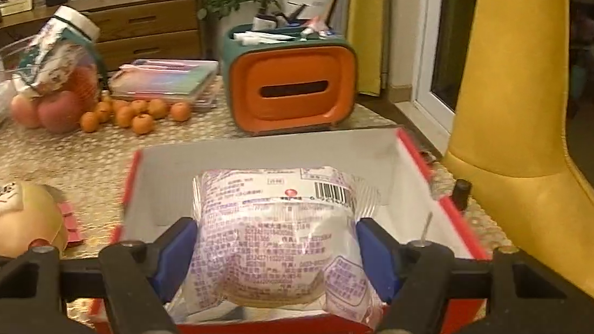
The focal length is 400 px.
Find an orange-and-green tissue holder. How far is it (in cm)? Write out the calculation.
Position in the image: (290, 86)
Opposite edges: (224, 79), (356, 79)
Size in pixels = 356 - 224 = 132 px
Physical size ≈ 19.0 cm
Distance = focal length * physical size / size in pixels = 400 * 19.0 / 132 = 57.6 cm
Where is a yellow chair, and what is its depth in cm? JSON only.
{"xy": [536, 86], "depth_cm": 43.1}
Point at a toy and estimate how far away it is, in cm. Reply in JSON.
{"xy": [23, 222], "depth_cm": 14.2}
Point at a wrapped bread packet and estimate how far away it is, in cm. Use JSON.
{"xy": [277, 243], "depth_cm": 12.1}
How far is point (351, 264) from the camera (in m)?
0.127
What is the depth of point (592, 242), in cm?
39.5
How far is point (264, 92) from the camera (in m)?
0.557
